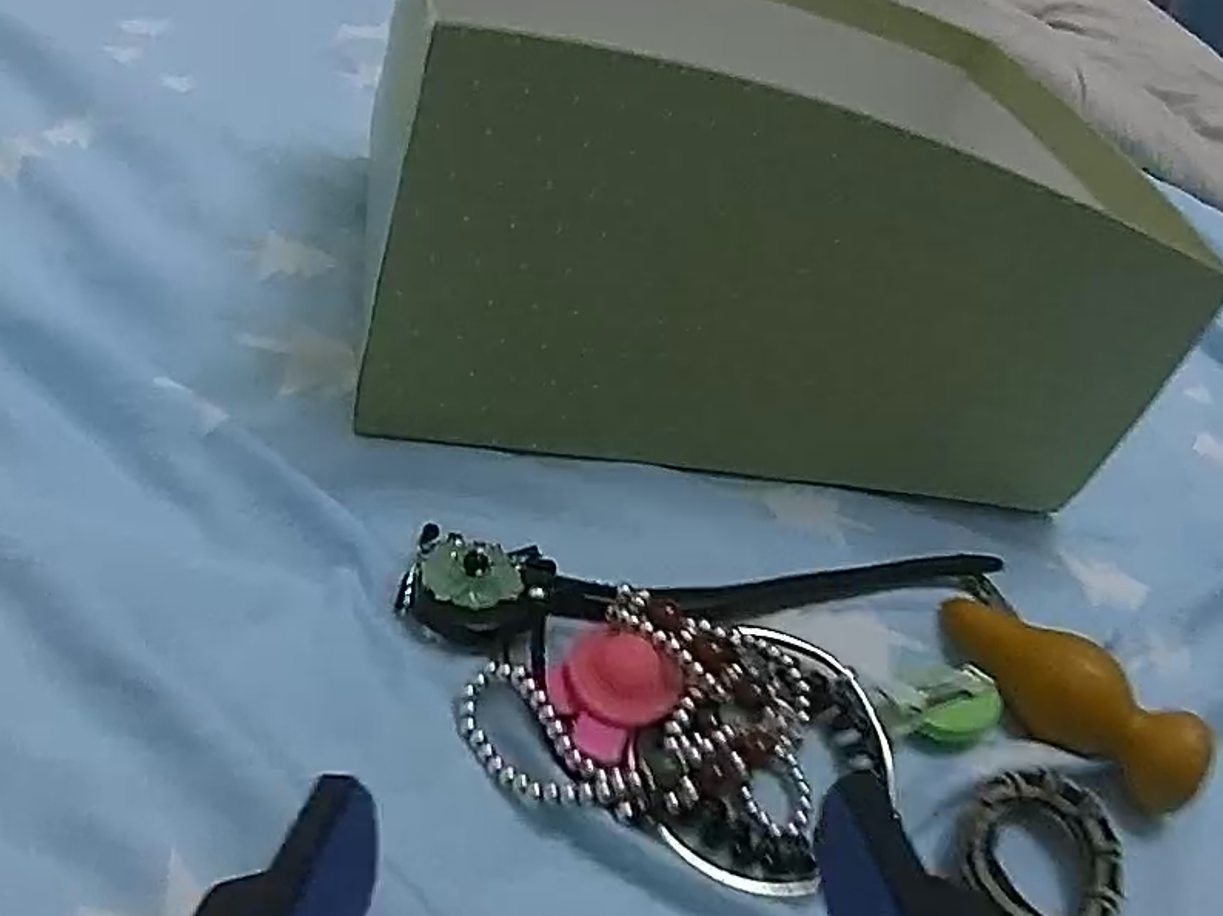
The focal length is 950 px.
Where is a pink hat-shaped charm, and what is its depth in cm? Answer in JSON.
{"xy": [618, 681], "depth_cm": 19.2}
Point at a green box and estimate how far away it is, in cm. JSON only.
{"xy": [703, 202], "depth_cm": 19.3}
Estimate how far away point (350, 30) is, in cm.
41.4
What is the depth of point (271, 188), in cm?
29.5
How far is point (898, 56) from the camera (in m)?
0.333
